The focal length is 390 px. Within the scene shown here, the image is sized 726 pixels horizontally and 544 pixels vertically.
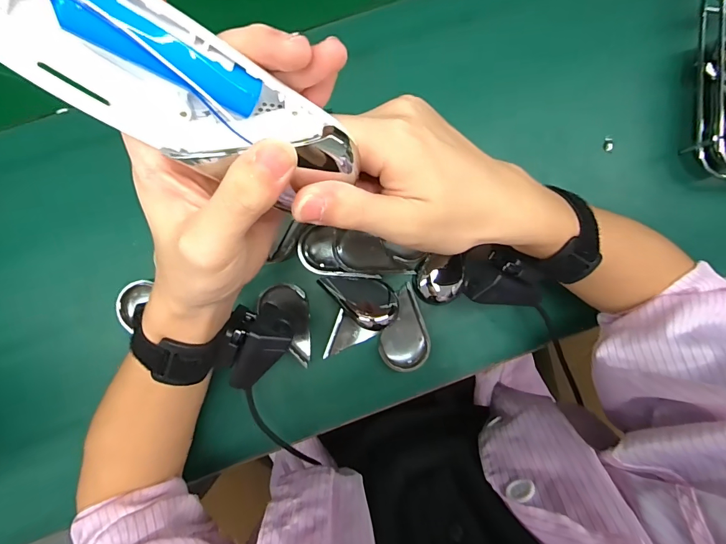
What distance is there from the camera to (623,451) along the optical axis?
0.254m

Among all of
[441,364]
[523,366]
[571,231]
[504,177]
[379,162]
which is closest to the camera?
[379,162]

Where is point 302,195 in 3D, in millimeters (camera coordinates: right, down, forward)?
(-27, -34, 171)

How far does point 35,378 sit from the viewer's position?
0.428 metres

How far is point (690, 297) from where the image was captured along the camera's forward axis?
29.0 cm

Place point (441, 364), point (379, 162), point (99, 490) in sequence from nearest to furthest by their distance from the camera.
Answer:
point (379, 162) → point (99, 490) → point (441, 364)

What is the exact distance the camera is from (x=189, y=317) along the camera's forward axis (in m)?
0.227

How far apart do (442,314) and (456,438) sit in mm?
118

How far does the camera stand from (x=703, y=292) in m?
0.295

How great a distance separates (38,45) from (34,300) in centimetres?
38.6

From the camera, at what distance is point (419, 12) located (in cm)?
40.1

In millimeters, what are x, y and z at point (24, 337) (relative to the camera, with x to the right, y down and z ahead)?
(-367, 71, 423)

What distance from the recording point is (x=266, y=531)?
244mm

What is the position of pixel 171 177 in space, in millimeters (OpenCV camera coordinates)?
(-85, -42, 173)

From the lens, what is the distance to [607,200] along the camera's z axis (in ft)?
1.461

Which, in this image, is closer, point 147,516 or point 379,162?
point 379,162

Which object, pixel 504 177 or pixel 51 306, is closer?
pixel 504 177

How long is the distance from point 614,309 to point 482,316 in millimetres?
115

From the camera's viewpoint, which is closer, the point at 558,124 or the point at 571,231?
the point at 571,231

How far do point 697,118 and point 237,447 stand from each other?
0.581 m

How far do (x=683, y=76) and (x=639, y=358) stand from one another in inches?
13.55

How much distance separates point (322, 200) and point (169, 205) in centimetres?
7.2

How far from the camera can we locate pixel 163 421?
28.0cm
